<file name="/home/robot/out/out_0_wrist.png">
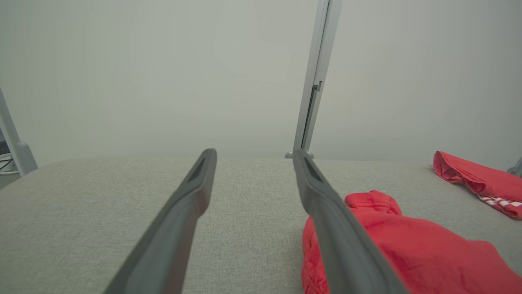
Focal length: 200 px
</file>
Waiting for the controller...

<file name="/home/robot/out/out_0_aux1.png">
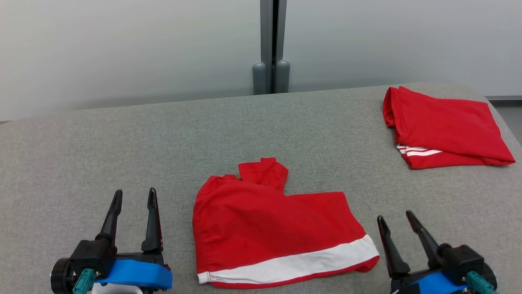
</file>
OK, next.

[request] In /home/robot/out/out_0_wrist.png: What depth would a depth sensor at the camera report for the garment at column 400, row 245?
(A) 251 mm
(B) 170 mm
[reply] (B) 170 mm
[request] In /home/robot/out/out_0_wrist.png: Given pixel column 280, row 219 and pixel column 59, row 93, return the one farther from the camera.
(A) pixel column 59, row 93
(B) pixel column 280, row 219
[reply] (A) pixel column 59, row 93
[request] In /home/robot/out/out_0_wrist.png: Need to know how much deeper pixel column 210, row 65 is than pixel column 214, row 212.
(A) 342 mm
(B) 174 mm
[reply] (A) 342 mm
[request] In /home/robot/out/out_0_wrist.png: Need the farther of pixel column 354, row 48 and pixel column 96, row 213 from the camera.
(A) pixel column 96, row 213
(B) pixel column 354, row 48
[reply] (B) pixel column 354, row 48
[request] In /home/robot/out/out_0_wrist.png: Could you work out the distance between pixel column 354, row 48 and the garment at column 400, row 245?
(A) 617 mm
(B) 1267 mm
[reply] (A) 617 mm
